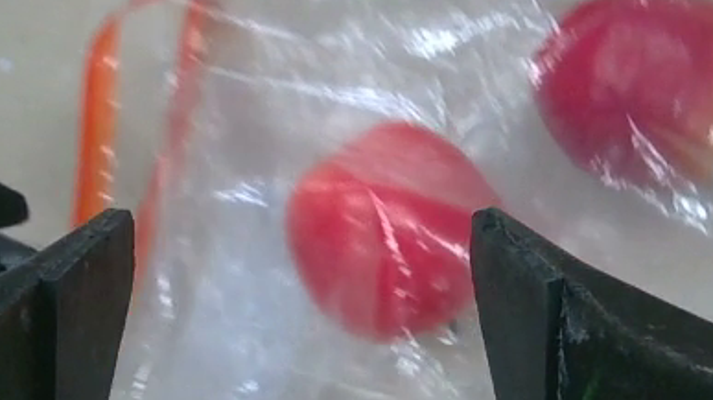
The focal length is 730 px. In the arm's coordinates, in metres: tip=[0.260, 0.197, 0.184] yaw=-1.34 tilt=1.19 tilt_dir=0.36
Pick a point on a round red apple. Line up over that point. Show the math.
Round red apple: at (378, 220)
Where the gripper would land: (413, 277)
Error right in the image ≈ -0.012 m
Error up in the image ≈ 0.020 m
Image right, in the arm's axes = (cos(yaw), sin(yaw)) = (cos(-1.34), sin(-1.34)) = (0.229, -0.973)
Image up, in the arm's axes = (-sin(yaw), cos(yaw)) = (0.973, 0.229)
Move = error right × image right + error up × image up = -0.012 × (0.229, -0.973) + 0.020 × (0.973, 0.229) = (0.017, 0.016) m
Target = tip + move = (0.260, 0.197) + (0.017, 0.016) = (0.277, 0.213) m
Length of the move = √(0.017² + 0.016²) = 0.023 m
Lined up already (within 0.02 m)? 0.023 ≥ 0.02, so no
